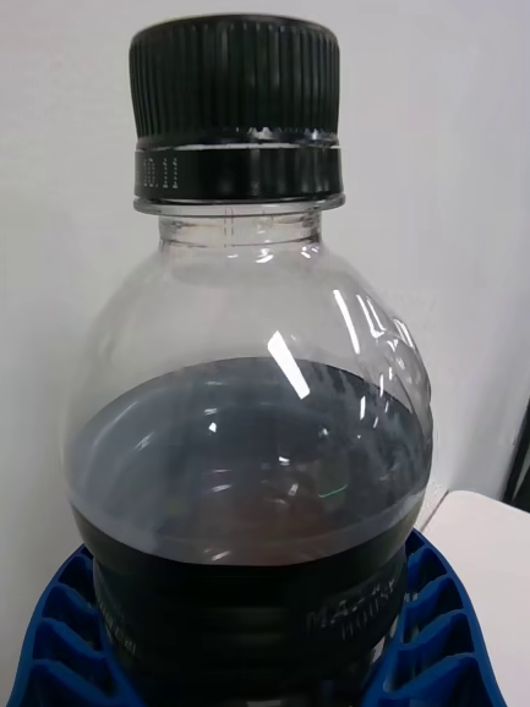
Query: What is the distance between the camera and pixel (485, 237)?
(1) 47 cm
(2) 22 cm
Result: (1) 47 cm
Query: Please determine how far apart pixel (519, 373) and pixel (404, 199) are.
(1) 43 cm
(2) 26 cm
(3) 70 cm
Result: (3) 70 cm
Query: For pixel (519, 373) and pixel (481, 14), which is farther from the camera?
(1) pixel (481, 14)
(2) pixel (519, 373)
Result: (2) pixel (519, 373)
Query: Which is farther out, pixel (421, 242) or pixel (443, 418)?
(1) pixel (421, 242)
(2) pixel (443, 418)
Result: (2) pixel (443, 418)
Query: Range to pixel (526, 300)?
(1) 35 cm
(2) 151 cm
(3) 313 cm
(4) 73 cm
Result: (4) 73 cm
